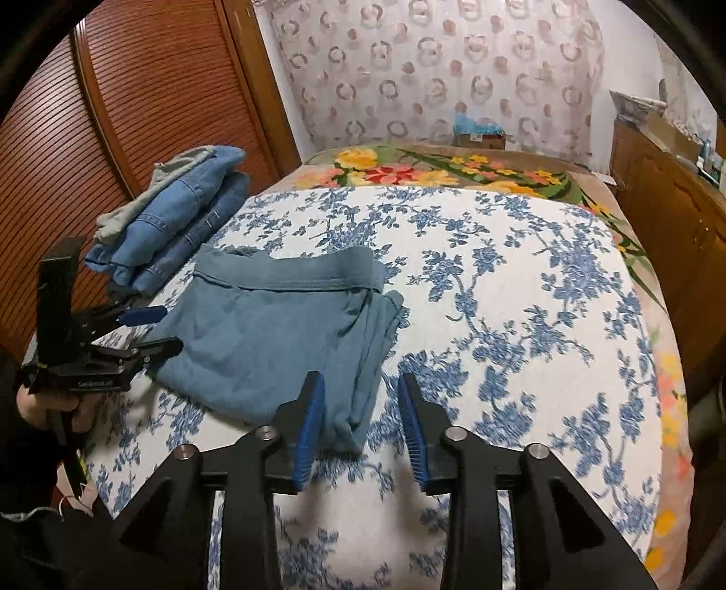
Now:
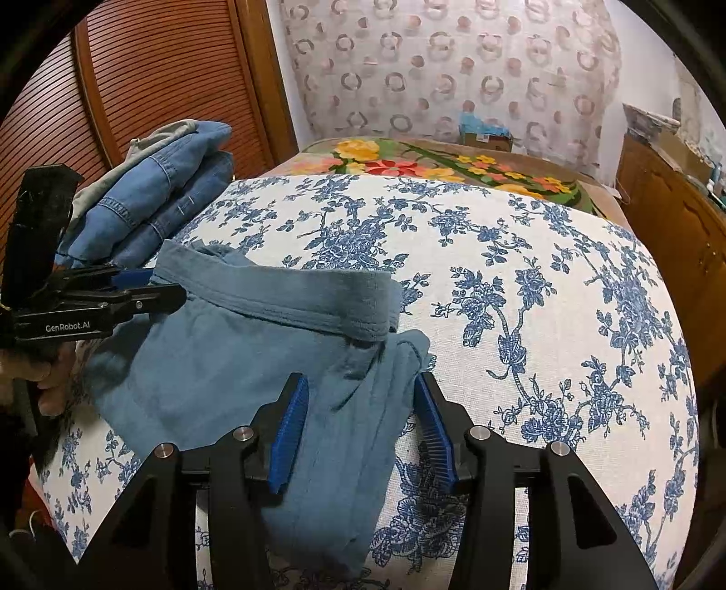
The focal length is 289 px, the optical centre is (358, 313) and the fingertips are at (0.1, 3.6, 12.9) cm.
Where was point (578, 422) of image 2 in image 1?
[521, 350]
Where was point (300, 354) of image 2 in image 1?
[316, 307]
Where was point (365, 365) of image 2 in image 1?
[360, 303]
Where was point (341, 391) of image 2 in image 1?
[345, 323]
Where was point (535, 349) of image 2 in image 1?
[484, 301]
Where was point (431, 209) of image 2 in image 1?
[410, 210]
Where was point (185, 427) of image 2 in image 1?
[232, 367]
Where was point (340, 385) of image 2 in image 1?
[343, 320]
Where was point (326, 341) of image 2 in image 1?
[333, 296]
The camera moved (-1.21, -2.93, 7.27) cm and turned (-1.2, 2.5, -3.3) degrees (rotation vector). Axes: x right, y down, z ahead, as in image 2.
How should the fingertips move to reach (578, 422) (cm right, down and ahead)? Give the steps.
In image 1: (521, 350)
Lens distortion: too large to triangulate
Depth: about 11.0 cm
Right of the camera: about 11.6 cm
Down from the camera: about 5.7 cm
Offset = (right, down, depth) - fingertips = (11.6, 5.7, 11.0) - (0.1, 3.6, 12.9) = (11.5, 2.1, -1.9) cm
Between the fingers? no
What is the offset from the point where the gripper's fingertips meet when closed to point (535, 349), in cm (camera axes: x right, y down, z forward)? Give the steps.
In image 1: (484, 301)
Lens distortion: too large to triangulate
Depth: about 14.4 cm
Right of the camera: about 10.3 cm
Down from the camera: about 2.1 cm
Offset = (right, down, depth) - fingertips = (10.3, 2.1, 14.4) - (0.1, 3.6, 12.9) = (10.2, -1.5, 1.5) cm
Between the fingers? no
